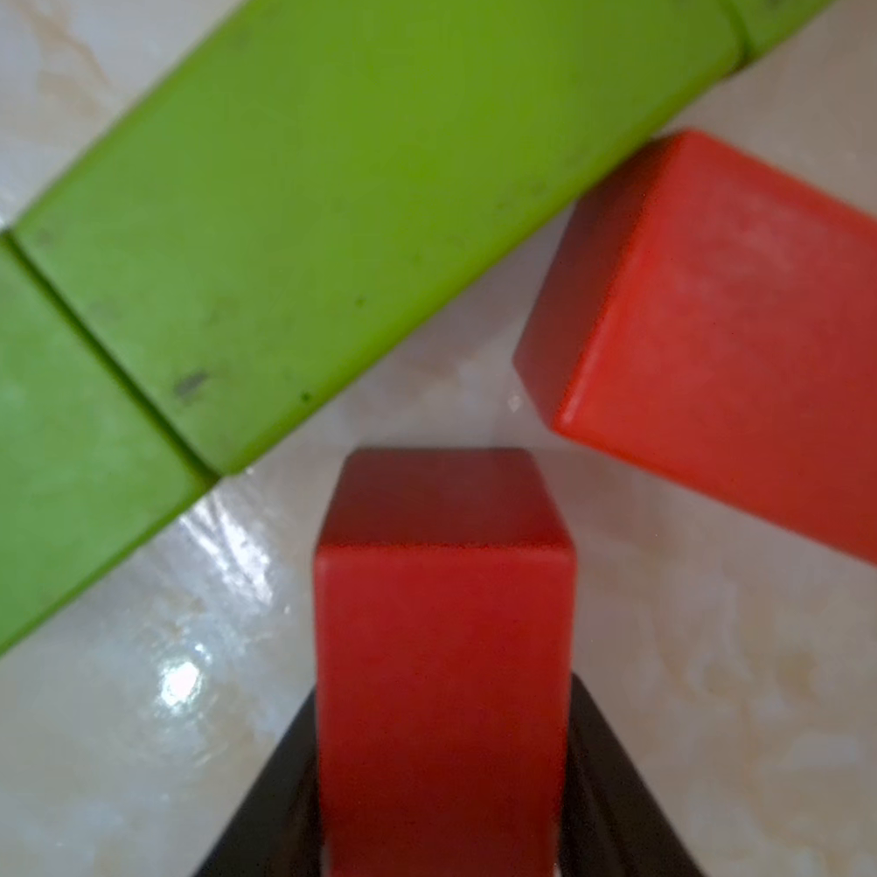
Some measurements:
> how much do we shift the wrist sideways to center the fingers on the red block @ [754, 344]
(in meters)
0.030 to the right
